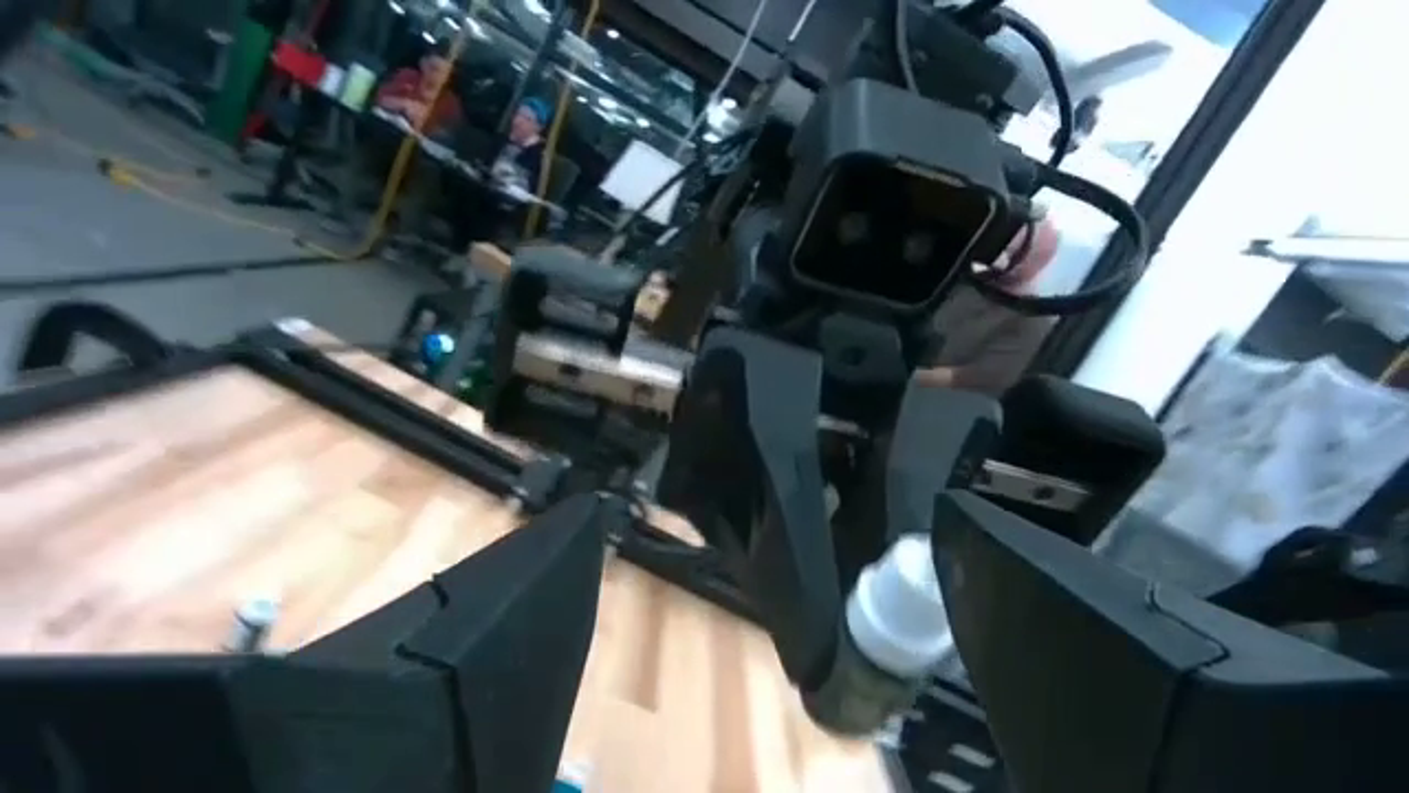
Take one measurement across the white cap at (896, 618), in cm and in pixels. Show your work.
Physical span ≈ 2.0 cm
Edges: (882, 557), (909, 675)
Apparent span = √((909 - 882)² + (675 - 557)²) = 121 px
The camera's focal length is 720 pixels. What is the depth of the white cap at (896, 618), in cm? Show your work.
Depth = focal length × physical span / apparent span = 720 × 2.0 / 121 = 11.9 cm
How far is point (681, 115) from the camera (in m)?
4.164
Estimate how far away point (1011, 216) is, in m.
0.182
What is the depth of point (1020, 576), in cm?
8.0
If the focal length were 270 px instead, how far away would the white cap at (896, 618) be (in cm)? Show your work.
Depth = focal length × physical span / apparent span = 270 × 2.0 / 121 = 4.5 cm
